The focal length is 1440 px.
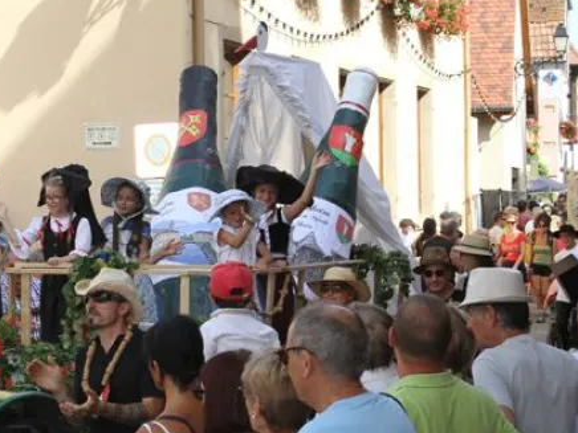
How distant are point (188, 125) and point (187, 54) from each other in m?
3.20

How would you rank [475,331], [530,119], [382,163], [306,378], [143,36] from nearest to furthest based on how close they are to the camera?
[306,378]
[475,331]
[143,36]
[382,163]
[530,119]

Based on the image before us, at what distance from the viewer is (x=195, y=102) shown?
11.1 metres

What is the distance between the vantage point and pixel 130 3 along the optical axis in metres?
14.1

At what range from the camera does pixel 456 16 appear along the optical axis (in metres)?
21.2

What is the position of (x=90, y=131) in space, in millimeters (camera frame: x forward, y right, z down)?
(14230, -1972, -844)

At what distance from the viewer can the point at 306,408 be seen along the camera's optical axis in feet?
14.6

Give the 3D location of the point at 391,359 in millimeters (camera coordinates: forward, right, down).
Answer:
(5841, 412, 576)

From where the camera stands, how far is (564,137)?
56.7 m

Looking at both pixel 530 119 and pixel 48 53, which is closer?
pixel 48 53

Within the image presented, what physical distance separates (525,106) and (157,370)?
1546 inches

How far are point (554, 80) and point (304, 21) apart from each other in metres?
26.7

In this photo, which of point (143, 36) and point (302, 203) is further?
point (143, 36)

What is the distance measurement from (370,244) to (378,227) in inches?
11.2

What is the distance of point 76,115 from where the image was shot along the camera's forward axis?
14.3m

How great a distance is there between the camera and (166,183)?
10.7 m

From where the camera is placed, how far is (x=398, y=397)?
14.6 feet

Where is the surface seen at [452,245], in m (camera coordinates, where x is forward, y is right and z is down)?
(13.90, 1.56, 0.28)

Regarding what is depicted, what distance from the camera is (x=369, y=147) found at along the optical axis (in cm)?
1968

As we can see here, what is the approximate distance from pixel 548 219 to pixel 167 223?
10.8 metres

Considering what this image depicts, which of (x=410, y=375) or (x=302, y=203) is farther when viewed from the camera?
(x=302, y=203)

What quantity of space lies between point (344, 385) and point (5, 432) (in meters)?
2.33

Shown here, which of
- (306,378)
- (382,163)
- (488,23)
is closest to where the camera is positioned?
(306,378)
